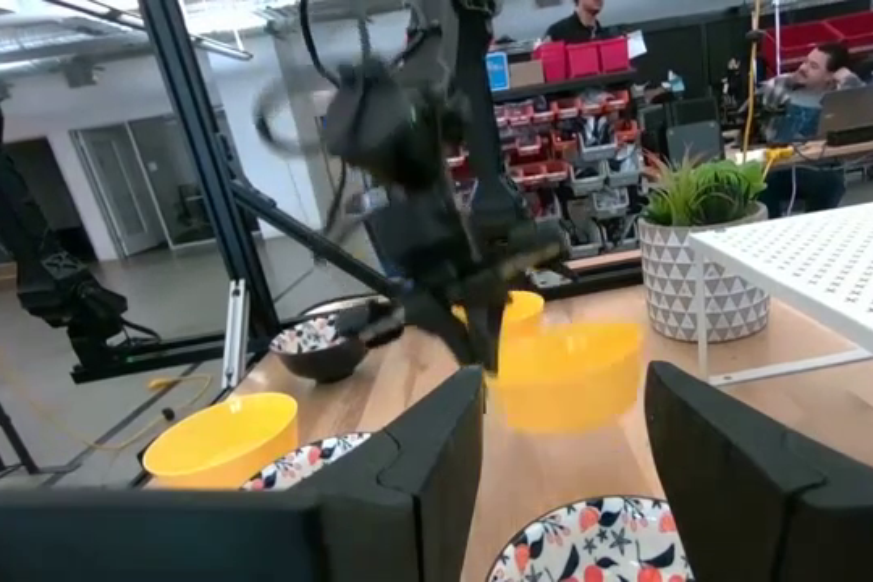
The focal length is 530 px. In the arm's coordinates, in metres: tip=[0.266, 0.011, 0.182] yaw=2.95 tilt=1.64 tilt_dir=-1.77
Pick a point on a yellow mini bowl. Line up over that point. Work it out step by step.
Yellow mini bowl: pixel (236, 435)
Where the gripper would land: below the image
Gap right in the image: about -0.288 m
Gap up in the image: about 0.310 m
Image right, in the arm's axes = (cos(yaw), sin(yaw)) = (cos(2.95), sin(2.95)) = (-0.982, 0.190)
Image up, in the arm's axes = (-sin(yaw), cos(yaw)) = (-0.190, -0.982)
Move = gap right * image right + gap up * image up = -0.288 * (-0.982, 0.190) + 0.310 * (-0.190, -0.982) = (0.224, -0.359) m
Target = tip + move = (0.266, 0.011) + (0.224, -0.359) = (0.490, -0.348) m
Length of the move = sqrt(0.224^2 + (-0.359)^2) = 0.423 m
Lined up to begin with (within 0.02 m)? 0.423 >= 0.02, so no
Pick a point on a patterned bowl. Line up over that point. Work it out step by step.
Patterned bowl: pixel (607, 539)
Where the gripper would land: below the image
Gap right in the image: about 0.010 m
Gap up in the image: about 0.122 m
Image right, in the arm's axes = (cos(yaw), sin(yaw)) = (cos(2.95), sin(2.95)) = (-0.982, 0.190)
Image up, in the arm's axes = (-sin(yaw), cos(yaw)) = (-0.190, -0.982)
Move = gap right * image right + gap up * image up = 0.010 * (-0.982, 0.190) + 0.122 * (-0.190, -0.982) = (-0.033, -0.118) m
Target = tip + move = (0.266, 0.011) + (-0.033, -0.118) = (0.233, -0.107) m
Length of the move = sqrt((-0.033)^2 + (-0.118)^2) = 0.123 m
Lined up to begin with (within 0.02 m)? 0.123 >= 0.02, so no
